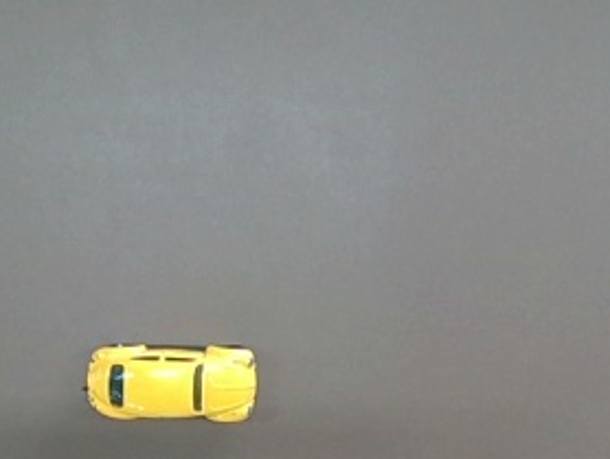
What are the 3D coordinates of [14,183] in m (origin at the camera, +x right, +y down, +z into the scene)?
(-0.185, -0.029, 0.536)

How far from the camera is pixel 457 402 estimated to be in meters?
0.569

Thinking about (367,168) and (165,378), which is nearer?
(165,378)

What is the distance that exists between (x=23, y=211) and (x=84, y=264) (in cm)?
5.1

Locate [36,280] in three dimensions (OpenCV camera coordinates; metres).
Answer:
(-0.172, 0.032, 0.536)

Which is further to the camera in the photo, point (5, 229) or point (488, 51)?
point (488, 51)

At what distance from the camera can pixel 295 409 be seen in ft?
1.819

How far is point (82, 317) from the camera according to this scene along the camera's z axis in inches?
21.20

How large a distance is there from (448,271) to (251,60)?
0.188 metres

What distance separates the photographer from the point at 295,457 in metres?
0.553

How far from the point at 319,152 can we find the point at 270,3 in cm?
9.9

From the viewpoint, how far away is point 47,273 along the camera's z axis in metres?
0.537

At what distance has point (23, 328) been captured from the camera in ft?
1.749

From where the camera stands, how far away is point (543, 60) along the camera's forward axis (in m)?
0.583

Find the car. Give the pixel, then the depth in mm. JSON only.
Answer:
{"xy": [170, 385], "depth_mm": 512}

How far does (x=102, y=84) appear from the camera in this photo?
54.4 cm

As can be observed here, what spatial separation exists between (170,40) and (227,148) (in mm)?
76
